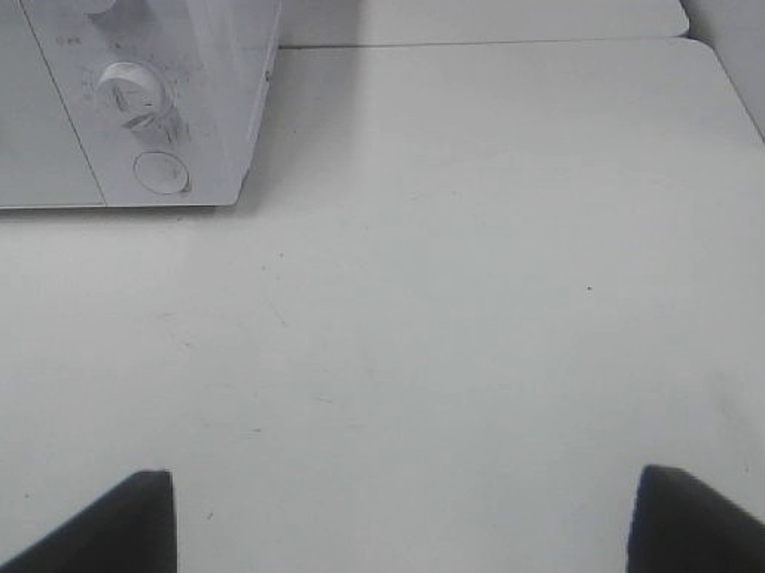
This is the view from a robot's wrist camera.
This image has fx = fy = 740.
Input: How far must I translate sideways so my jaws align with the round button at [159, 171]? Answer in cm. No need to be exact. Reply in plain English.
Output: Maybe 15 cm to the left.
Input: How far must I translate sideways so my jaws align with the microwave at [67, 103]? Answer in cm. No need to be exact. Reply in plain English.
Output: Maybe 20 cm to the left.
Input: What forward advance puts the fingertips level with the round button at [159, 171]? Answer in cm. No need to be exact. Reply in plain English.
Output: Around 41 cm forward.
Input: If I'm looking through this camera, how far away is the microwave at [67, 103]? Answer in cm. No need to be exact. Reply in plain English.
Output: Somewhere near 46 cm.
